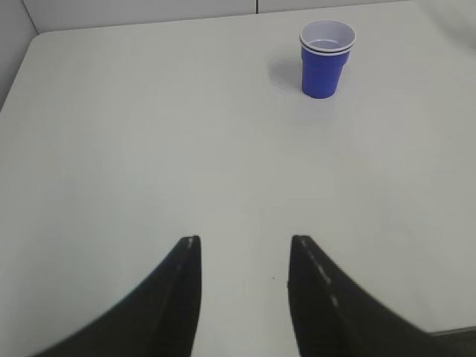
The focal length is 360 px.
Question for the scene: gripper goes 300 mm ahead in its facing direction — is the cup still beyond it? Reply YES or NO. Answer: YES
Need to align with the cup: what's my horizontal and vertical correction in millimeters? Use signs: + is right and down. Answer: 114, -53
